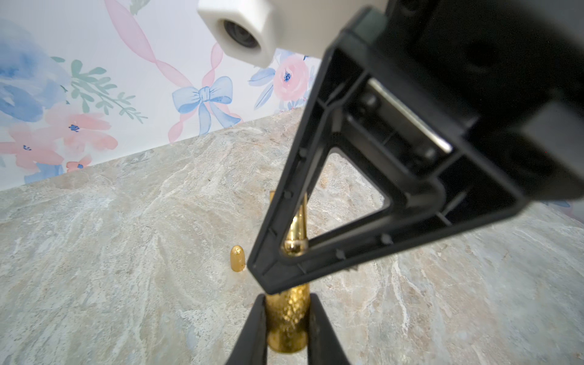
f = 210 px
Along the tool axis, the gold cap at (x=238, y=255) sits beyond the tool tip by 129 mm.
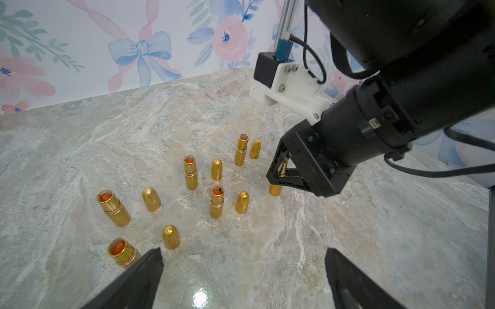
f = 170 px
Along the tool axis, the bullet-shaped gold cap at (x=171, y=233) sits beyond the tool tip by 81 mm.
